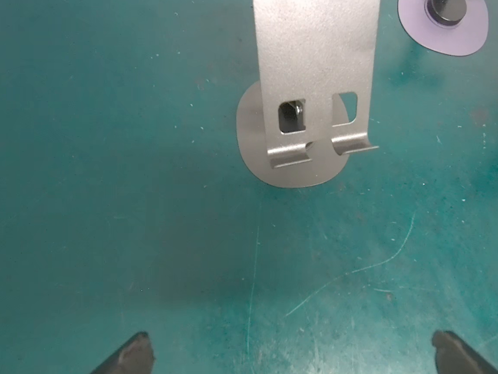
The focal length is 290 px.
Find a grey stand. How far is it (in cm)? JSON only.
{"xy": [316, 25], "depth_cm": 13.1}
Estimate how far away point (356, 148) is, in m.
0.16
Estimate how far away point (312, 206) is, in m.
0.20
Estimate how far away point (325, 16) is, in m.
0.13
